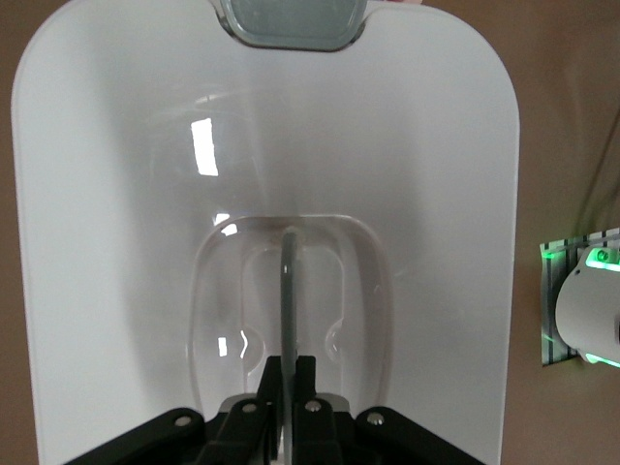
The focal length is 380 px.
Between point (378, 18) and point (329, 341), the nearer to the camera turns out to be point (378, 18).
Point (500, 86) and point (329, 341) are 16.5 centimetres apart.
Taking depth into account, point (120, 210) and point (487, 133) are 19.4 centimetres apart.
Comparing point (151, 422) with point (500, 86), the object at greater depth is point (500, 86).
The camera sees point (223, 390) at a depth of 20.2 centimetres.
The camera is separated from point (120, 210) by 18.6 centimetres.
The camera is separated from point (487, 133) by 19.9 centimetres.
